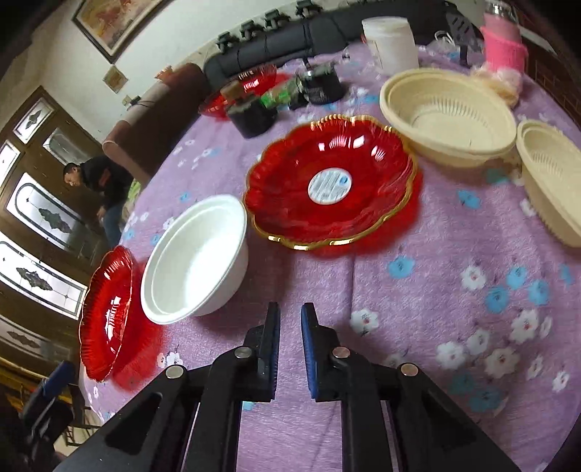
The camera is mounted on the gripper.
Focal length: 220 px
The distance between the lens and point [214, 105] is forty-four centimetres.
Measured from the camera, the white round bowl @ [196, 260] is twenty-one centimetres away.
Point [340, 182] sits twenty centimetres from the camera.
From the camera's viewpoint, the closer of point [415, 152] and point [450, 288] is point [450, 288].
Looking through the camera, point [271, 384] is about seven centimetres away.
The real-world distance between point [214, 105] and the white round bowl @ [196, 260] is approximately forty-four centimetres.
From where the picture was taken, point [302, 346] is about fifteen centimetres away.
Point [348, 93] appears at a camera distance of twenty-six centimetres.
